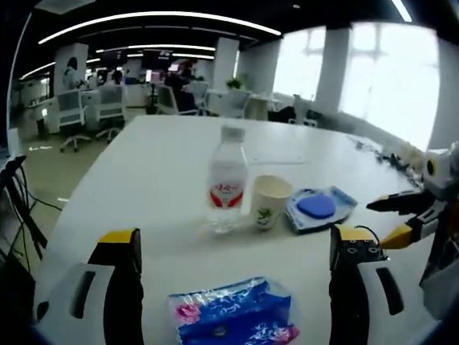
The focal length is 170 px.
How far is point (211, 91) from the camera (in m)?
2.94
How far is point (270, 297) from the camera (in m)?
0.14
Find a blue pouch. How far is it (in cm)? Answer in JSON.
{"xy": [318, 206], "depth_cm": 34.4}
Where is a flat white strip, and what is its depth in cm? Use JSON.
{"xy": [278, 158], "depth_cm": 58.7}
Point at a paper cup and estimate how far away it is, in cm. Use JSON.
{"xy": [270, 202], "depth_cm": 25.3}
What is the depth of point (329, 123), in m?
2.55
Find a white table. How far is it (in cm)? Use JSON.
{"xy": [149, 148], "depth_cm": 52.3}
